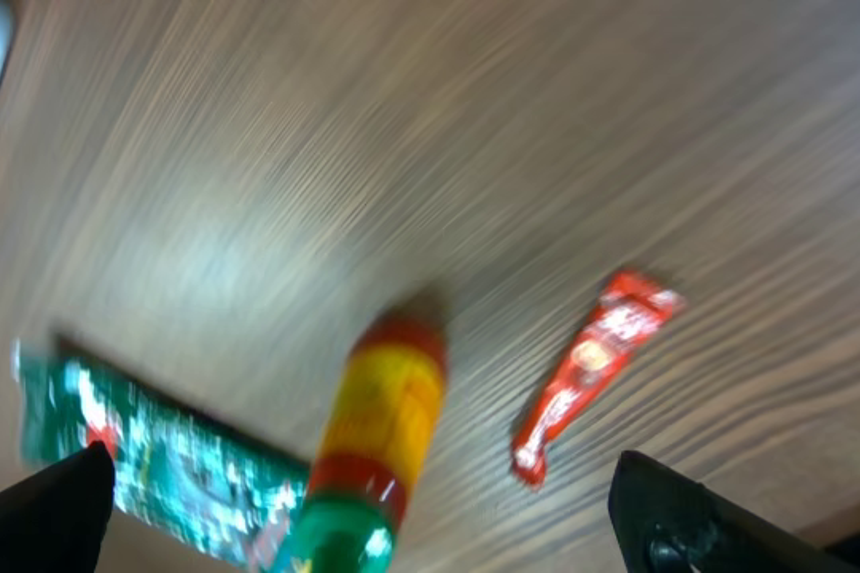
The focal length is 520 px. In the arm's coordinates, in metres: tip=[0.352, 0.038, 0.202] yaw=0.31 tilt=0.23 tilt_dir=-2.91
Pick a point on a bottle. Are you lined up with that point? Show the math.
Bottle: at (368, 467)
Where the gripper would land: (452, 195)
Gap right in the image ≈ -0.023 m
Gap up in the image ≈ -0.102 m
Image right, in the arm's axes = (cos(yaw), sin(yaw)) = (cos(0.31), sin(0.31)) = (0.952, 0.305)
Image up, in the arm's axes = (-sin(yaw), cos(yaw)) = (-0.305, 0.952)
Move = gap right * image right + gap up * image up = -0.023 * (0.952, 0.305) + (-0.102) * (-0.305, 0.952) = (0.009, -0.104) m
Target = tip + move = (0.352, 0.038) + (0.009, -0.104) = (0.361, -0.066) m
Distance to move = sqrt(0.009^2 + (-0.104)^2) = 0.104 m
Lined up (within 0.02 m)? 0.104 >= 0.02, so no
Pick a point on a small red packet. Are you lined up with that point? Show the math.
Small red packet: at (637, 304)
Where the gripper would land: (452, 195)
Gap right in the image ≈ 0.104 m
Gap up in the image ≈ -0.051 m
Image right, in the arm's axes = (cos(yaw), sin(yaw)) = (cos(0.31), sin(0.31)) = (0.952, 0.305)
Image up, in the arm's axes = (-sin(yaw), cos(yaw)) = (-0.305, 0.952)
Move = gap right * image right + gap up * image up = 0.104 * (0.952, 0.305) + (-0.051) * (-0.305, 0.952) = (0.115, -0.017) m
Target = tip + move = (0.352, 0.038) + (0.115, -0.017) = (0.467, 0.021) m
Distance to move = sqrt(0.115^2 + (-0.017)^2) = 0.116 m
Lined up (within 0.02 m)? 0.116 >= 0.02, so no
